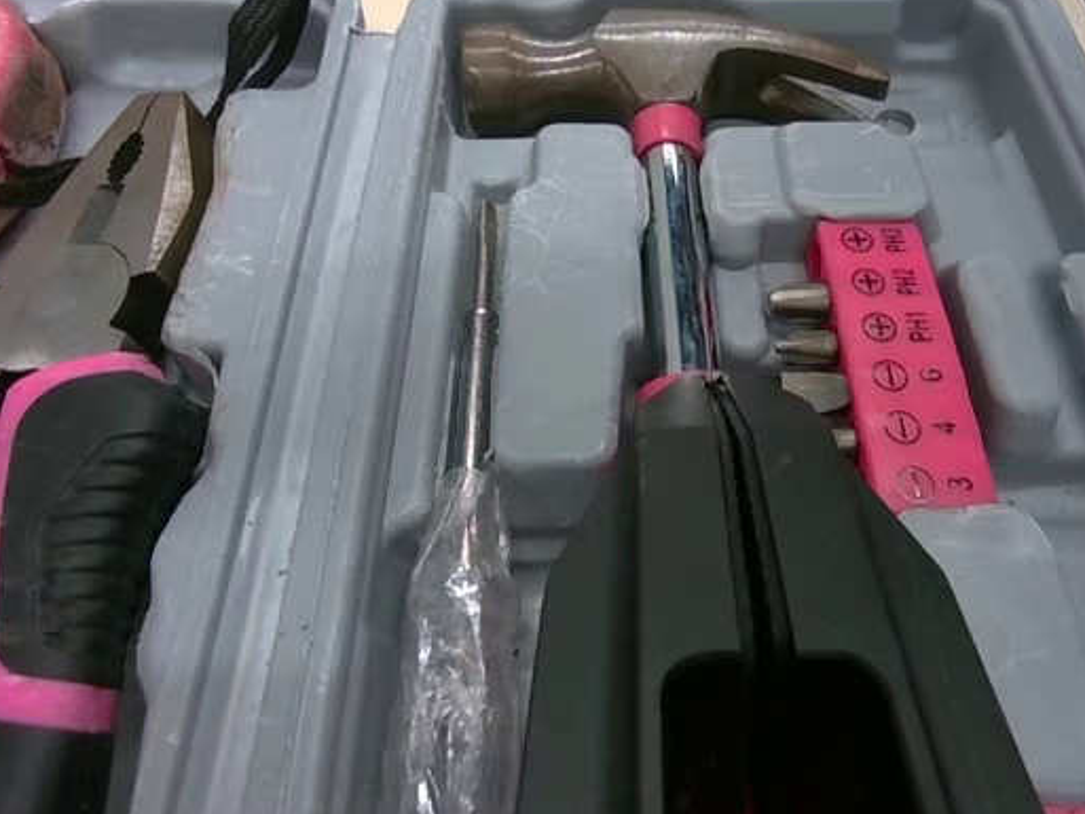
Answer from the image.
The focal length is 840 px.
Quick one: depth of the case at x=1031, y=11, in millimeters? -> Approximately 149 millimeters.
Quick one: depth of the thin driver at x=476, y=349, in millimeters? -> Approximately 112 millimeters.
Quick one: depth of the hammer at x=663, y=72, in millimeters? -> Approximately 140 millimeters.
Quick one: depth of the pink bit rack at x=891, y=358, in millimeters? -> Approximately 110 millimeters.
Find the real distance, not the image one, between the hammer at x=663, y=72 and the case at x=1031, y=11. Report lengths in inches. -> 3 inches
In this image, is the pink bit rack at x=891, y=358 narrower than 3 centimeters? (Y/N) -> Y.
